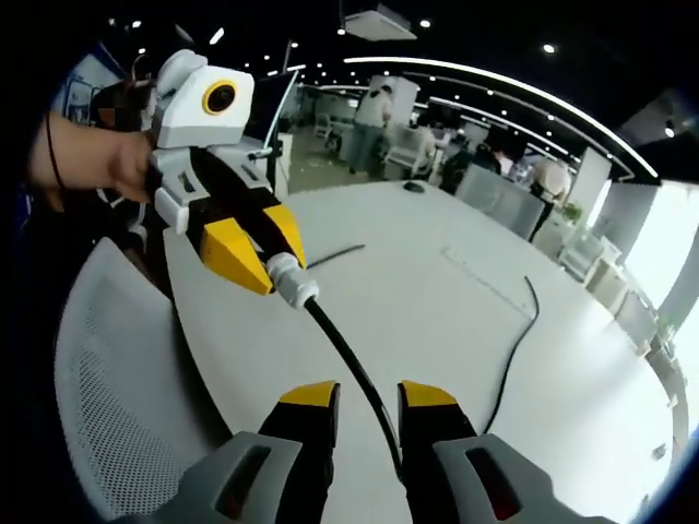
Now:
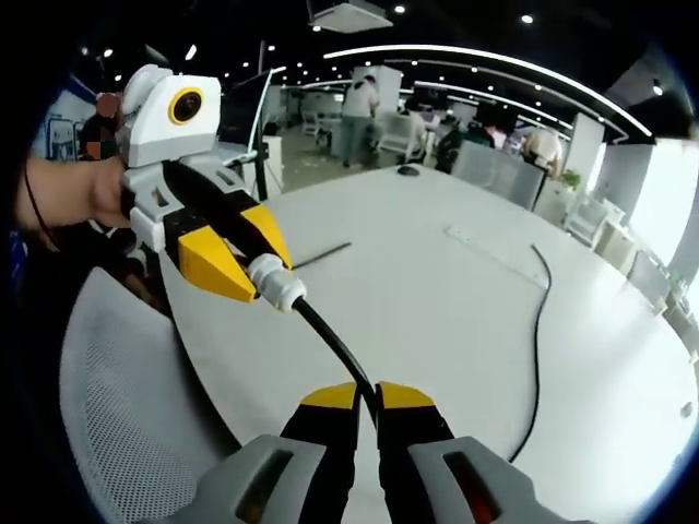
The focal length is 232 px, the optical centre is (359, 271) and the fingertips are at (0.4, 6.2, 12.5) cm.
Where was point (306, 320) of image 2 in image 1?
[315, 319]
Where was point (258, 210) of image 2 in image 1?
[279, 209]
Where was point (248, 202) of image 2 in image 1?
[270, 200]
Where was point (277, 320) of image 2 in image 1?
[280, 314]
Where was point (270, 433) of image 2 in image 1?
[248, 430]
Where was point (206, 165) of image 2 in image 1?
[233, 157]
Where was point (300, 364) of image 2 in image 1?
[296, 359]
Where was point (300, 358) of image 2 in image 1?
[297, 353]
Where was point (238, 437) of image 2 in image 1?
[229, 425]
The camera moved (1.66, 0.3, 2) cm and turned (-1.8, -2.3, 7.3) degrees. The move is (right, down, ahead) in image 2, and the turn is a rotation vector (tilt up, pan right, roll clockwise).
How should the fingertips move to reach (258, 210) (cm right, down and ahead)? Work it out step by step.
Match in image 1: (279, 209)
Lens distortion: too large to triangulate
Depth ≈ 13.3 cm
Right of the camera ≈ -6.4 cm
Down from the camera ≈ -3.9 cm
Offset = (right, down, depth) - fingertips = (-6.4, -3.9, 13.3) - (0.4, 6.2, 12.5) = (-6.8, -10.1, 0.8) cm
Between the fingers? no
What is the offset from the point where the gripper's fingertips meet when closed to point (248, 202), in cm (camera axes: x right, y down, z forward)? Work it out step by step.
Match in image 1: (270, 200)
Lens distortion: too large to triangulate
Depth ≈ 13.2 cm
Right of the camera ≈ -7.2 cm
Down from the camera ≈ -4.5 cm
Offset = (right, down, depth) - fingertips = (-7.2, -4.5, 13.2) - (0.4, 6.2, 12.5) = (-7.6, -10.7, 0.7) cm
Between the fingers? no
